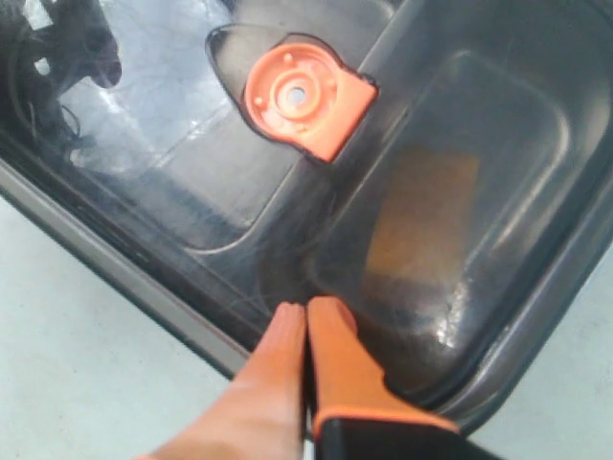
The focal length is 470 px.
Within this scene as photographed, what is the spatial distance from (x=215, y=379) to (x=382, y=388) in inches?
5.77

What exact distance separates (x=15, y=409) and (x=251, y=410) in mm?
210

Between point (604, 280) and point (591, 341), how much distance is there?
0.079ft

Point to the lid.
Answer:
(450, 144)

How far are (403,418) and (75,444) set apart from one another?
0.206m

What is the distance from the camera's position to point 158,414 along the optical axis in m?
0.211

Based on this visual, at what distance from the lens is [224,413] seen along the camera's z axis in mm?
71

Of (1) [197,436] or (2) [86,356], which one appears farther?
(2) [86,356]

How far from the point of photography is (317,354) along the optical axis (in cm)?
9.1

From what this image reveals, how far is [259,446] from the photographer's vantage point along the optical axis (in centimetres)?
6.2

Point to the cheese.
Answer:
[420,215]

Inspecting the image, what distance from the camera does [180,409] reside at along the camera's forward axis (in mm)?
210

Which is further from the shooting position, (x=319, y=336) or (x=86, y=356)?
(x=86, y=356)

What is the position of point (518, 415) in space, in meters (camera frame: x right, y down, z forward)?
(0.083, 0.080, 0.185)

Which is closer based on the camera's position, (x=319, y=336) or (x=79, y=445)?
(x=319, y=336)

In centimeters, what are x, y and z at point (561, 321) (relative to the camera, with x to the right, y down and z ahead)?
(9.9, 4.4, 18.5)

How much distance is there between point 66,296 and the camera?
0.735 ft

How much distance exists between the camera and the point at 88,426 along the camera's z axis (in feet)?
0.712

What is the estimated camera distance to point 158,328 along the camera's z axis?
0.214 m
